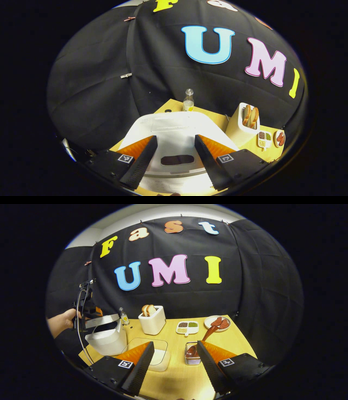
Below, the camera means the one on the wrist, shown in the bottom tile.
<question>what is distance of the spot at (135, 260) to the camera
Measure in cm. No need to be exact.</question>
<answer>Close to 71 cm.</answer>
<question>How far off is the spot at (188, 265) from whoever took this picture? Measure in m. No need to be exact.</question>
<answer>Maybe 0.71 m.</answer>
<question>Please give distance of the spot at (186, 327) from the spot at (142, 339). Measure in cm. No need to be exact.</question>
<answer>It's about 32 cm.</answer>
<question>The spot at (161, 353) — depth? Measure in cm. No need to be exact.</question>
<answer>Close to 38 cm.</answer>
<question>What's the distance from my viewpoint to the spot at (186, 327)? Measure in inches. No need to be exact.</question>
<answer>Roughly 23 in.</answer>
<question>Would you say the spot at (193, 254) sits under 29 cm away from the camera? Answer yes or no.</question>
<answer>No</answer>
